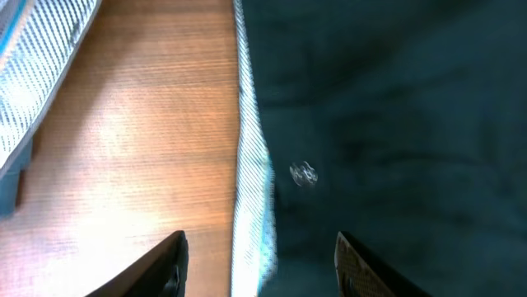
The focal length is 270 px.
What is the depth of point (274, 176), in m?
0.188
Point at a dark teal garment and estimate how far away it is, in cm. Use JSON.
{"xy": [390, 77], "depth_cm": 19.2}
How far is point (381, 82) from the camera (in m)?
0.192
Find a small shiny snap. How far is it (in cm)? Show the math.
Position in the image: (302, 172)
Opposite edges: (303, 162), (303, 186)
Span in pixels = 186 - 162 = 24 px
True span ≈ 1.8 cm
Depth = focal length × true span / span in pixels = 270 × 1.8 / 24 = 20.2 cm
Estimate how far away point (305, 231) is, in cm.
20.4
